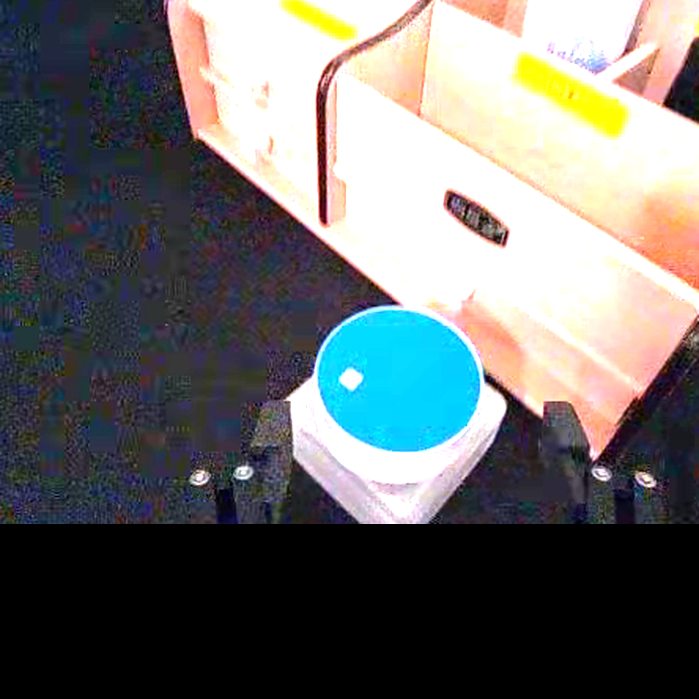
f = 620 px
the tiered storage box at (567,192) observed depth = 26.1 centimetres
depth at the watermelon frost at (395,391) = 19.4 centimetres
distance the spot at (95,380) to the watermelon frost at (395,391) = 13.5 centimetres
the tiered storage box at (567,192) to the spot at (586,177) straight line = 1.4 centimetres
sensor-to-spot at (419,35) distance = 26.8 centimetres
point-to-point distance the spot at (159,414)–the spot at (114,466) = 2.4 centimetres
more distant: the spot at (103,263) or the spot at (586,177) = The spot at (103,263)
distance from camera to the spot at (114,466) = 23.8 centimetres
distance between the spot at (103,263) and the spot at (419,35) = 18.1 centimetres
